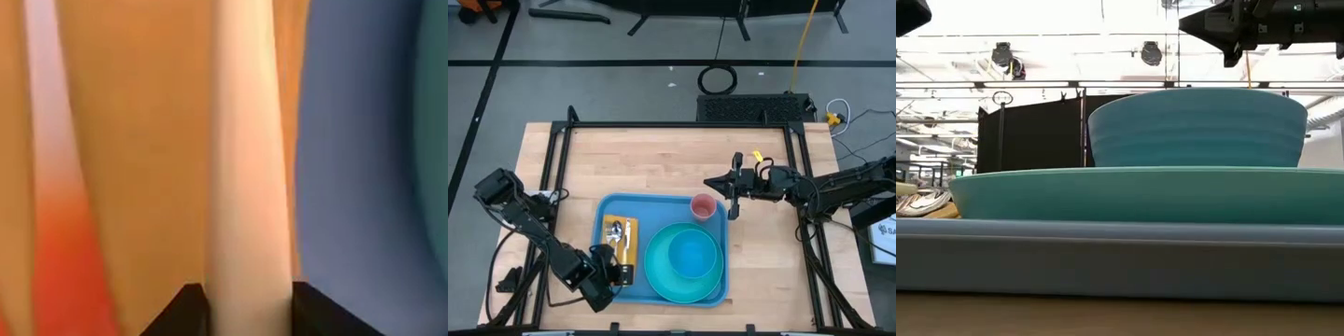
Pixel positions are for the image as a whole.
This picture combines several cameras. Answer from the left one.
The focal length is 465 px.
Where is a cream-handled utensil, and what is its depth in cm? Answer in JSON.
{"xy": [248, 227], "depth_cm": 8.7}
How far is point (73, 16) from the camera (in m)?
0.104
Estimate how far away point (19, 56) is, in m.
0.101
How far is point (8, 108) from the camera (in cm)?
10.3
